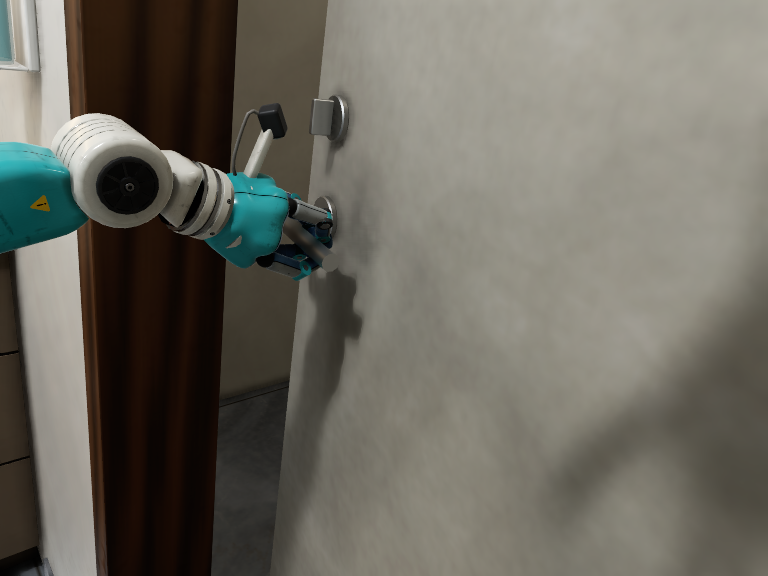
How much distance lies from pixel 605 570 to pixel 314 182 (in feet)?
1.59

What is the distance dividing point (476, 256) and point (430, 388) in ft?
0.43

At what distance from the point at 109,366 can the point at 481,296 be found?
1.383ft

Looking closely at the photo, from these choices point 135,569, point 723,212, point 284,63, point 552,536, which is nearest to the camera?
point 723,212

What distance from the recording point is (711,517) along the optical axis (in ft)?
0.96

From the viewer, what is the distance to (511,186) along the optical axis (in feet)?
1.31

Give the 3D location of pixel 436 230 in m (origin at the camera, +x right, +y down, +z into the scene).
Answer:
(0.043, -0.047, 0.476)

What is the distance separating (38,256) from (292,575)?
58.9 cm

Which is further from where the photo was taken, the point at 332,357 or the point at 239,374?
the point at 239,374

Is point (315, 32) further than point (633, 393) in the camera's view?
Yes

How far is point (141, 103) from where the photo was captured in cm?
54.1

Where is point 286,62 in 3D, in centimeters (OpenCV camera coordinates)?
(-27.8, -64.3, 164.9)

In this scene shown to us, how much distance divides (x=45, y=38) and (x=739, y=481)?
0.74 metres

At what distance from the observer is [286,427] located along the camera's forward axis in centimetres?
81.4

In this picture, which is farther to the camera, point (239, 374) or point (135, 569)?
point (239, 374)

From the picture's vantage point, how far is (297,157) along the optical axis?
1.80m

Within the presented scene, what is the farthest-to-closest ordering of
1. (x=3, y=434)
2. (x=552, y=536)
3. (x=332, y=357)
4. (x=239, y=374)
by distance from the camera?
(x=239, y=374)
(x=3, y=434)
(x=332, y=357)
(x=552, y=536)

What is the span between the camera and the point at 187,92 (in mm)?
564

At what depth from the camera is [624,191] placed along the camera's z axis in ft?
1.06

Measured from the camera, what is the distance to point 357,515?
2.106ft

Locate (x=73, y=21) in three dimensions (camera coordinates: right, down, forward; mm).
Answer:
(-270, -231, 502)

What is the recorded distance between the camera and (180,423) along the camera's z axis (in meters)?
0.71

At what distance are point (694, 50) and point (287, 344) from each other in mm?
1884
